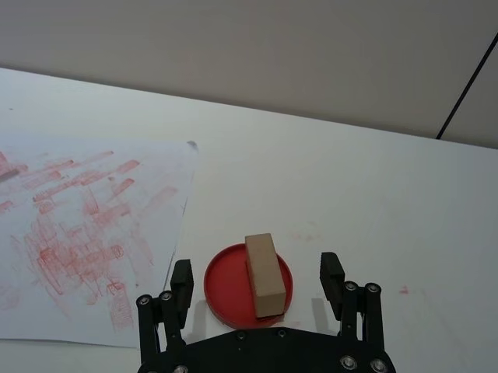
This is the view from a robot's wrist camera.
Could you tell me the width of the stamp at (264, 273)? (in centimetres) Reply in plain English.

The true width of the stamp at (264, 273) is 2.0 centimetres.

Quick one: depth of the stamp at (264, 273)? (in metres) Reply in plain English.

Along the camera's viewing axis, the stamp at (264, 273) is 0.195 metres out.

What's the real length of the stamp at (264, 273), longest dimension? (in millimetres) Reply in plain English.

At its longest, the stamp at (264, 273) measures roughly 55 millimetres.

